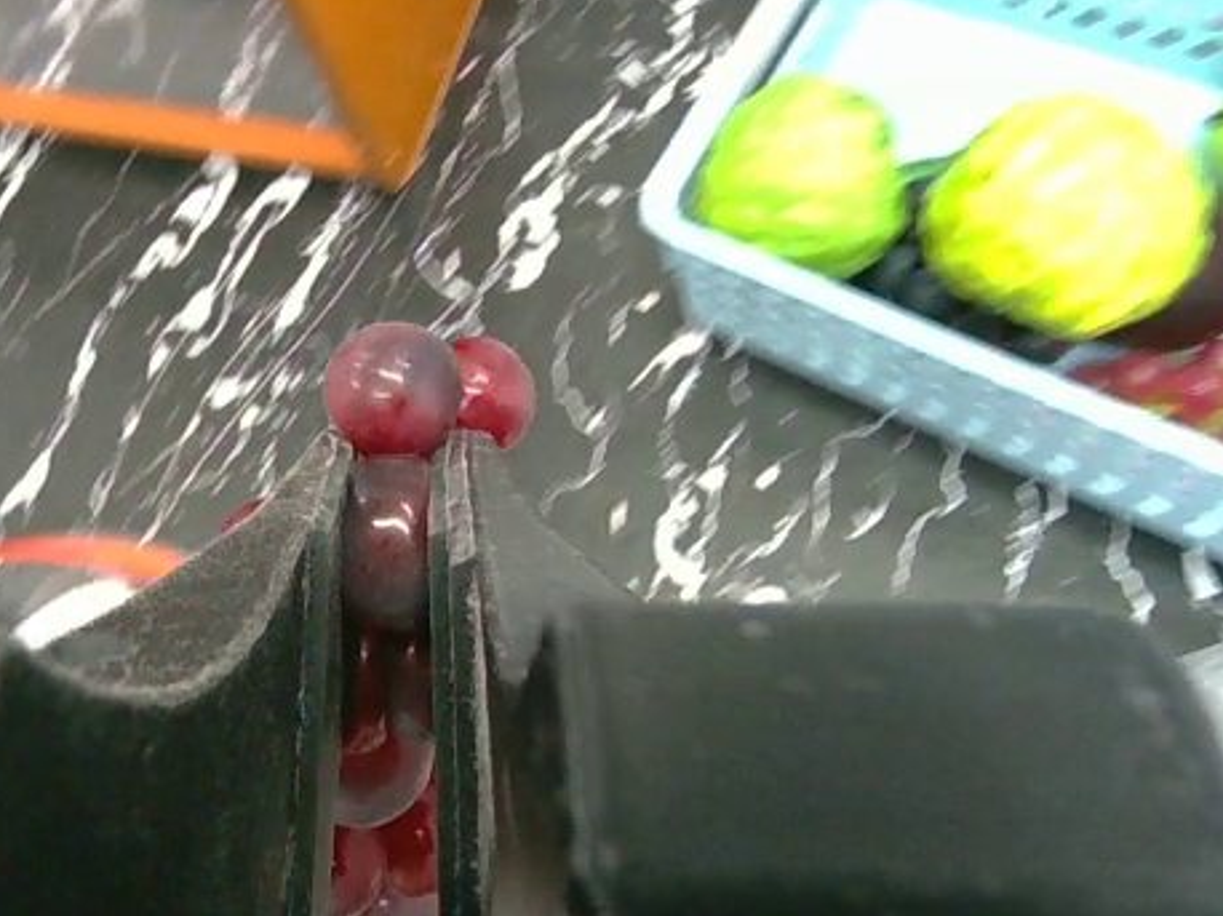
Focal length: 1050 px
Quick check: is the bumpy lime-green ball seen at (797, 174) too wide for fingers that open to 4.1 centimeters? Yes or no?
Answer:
yes
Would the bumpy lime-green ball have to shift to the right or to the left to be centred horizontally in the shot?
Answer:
left
